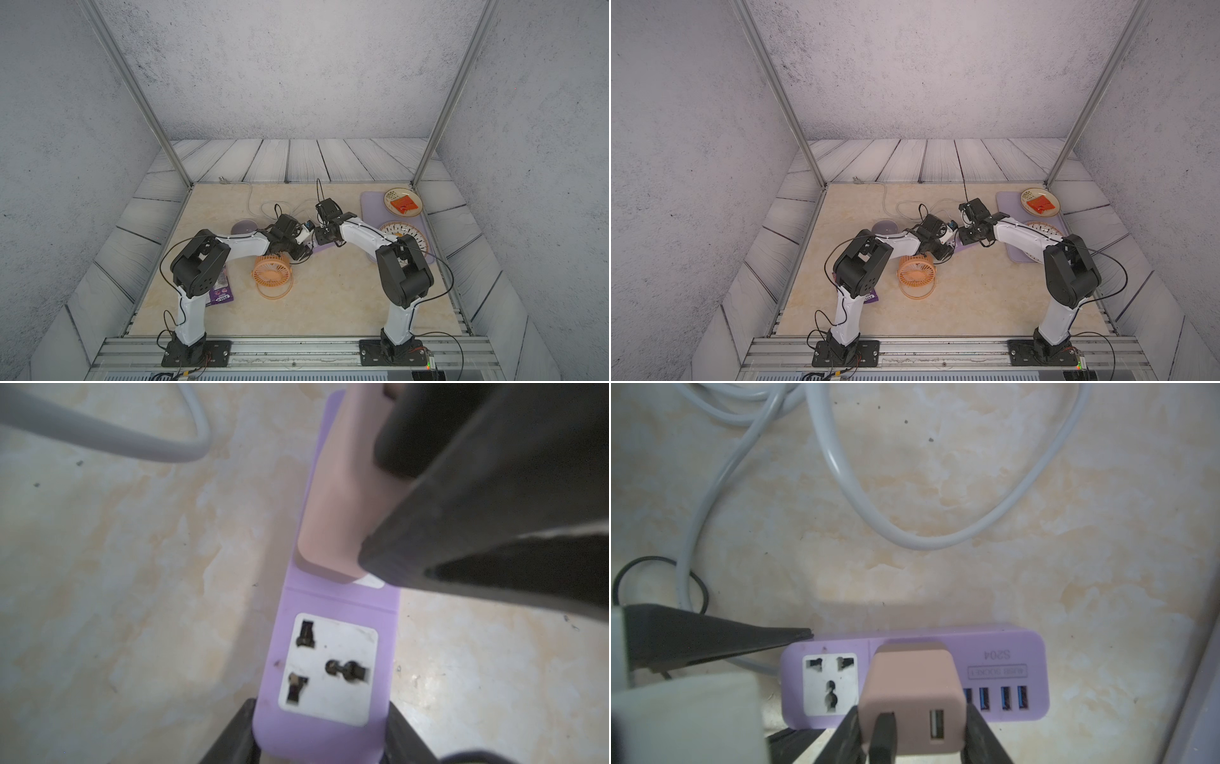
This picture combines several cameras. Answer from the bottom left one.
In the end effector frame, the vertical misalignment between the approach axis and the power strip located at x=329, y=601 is 0.05 meters up.
